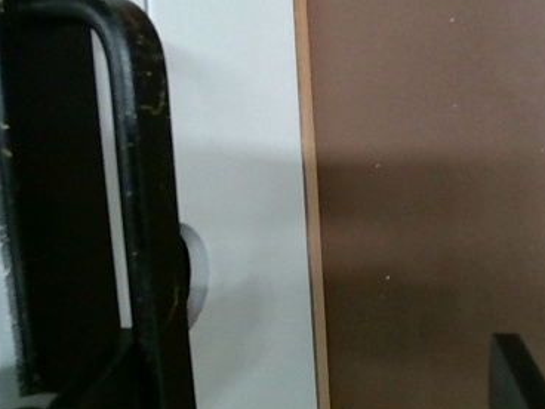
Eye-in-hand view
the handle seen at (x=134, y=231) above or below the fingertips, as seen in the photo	above
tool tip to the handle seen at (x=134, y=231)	6.9 centimetres
